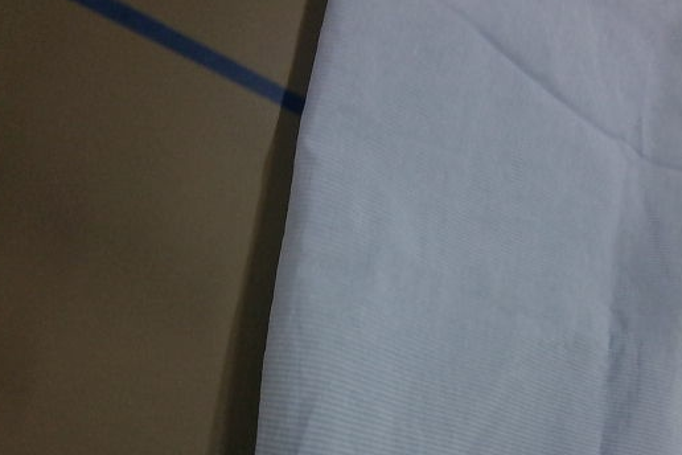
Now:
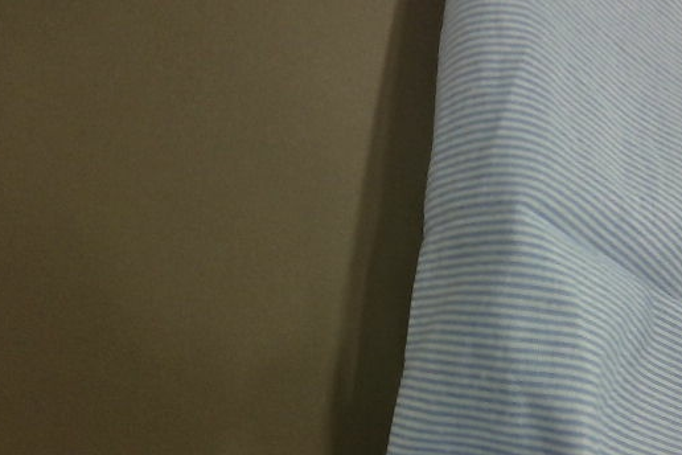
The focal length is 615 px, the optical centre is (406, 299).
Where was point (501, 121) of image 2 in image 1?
[297, 452]
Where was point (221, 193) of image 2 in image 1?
out of view
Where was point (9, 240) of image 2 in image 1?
out of view
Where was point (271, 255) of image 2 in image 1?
out of view
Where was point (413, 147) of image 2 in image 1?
[239, 444]
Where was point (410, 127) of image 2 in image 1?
[237, 429]
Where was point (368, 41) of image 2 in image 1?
[204, 371]
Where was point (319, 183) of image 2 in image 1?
out of view
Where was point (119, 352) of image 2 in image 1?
out of view
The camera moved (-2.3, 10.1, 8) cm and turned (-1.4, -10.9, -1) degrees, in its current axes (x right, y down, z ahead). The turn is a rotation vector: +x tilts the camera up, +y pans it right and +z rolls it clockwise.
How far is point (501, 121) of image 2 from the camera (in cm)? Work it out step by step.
Same point in image 1: (297, 452)
Lens distortion: small
Without the rotation = (297, 452) rotated by (1.4, 10.9, 1) degrees = (413, 433)
Disparity in y = 433 − 121 = 312 px
Pixels from centre = 433 − 299 = 134 px
Depth = (focal length × move down − pixels from centre × move ahead) ÷ disparity = (615 × 10.1 − 134 × 8) ÷ 312 = (6211.5 − 1072) ÷ 312 = 5139.5 ÷ 312 = 16.5 cm
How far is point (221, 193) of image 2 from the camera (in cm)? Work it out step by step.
Same point in image 1: out of view, so can't triangulate
Depth by eye ≈ 16.8 cm
